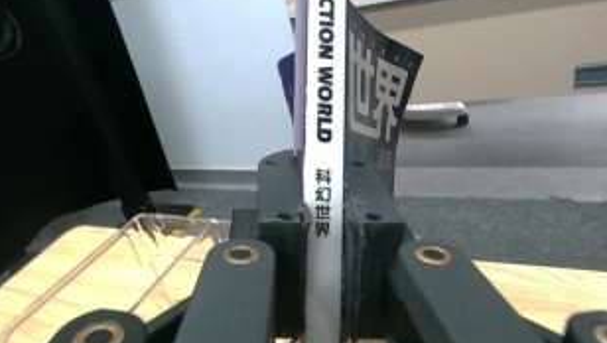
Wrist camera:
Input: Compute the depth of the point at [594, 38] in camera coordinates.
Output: Roughly 1.18 meters
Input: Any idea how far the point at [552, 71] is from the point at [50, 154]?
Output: Roughly 1.69 meters
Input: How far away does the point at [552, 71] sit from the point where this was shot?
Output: Roughly 1.26 meters
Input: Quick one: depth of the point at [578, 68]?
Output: Roughly 1.23 meters
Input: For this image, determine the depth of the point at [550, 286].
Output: Roughly 0.39 meters
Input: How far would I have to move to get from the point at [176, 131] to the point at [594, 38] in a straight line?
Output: Roughly 1.49 meters
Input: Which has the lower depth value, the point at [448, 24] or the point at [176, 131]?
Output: The point at [448, 24]
